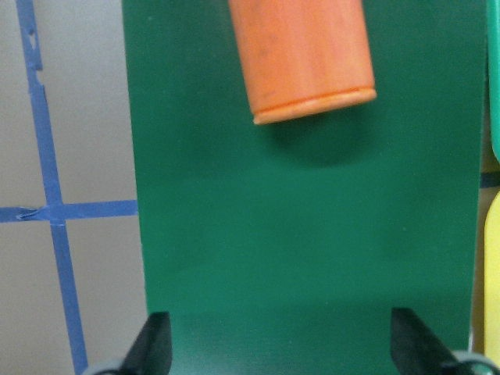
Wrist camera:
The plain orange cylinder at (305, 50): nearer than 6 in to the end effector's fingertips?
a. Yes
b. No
a. Yes
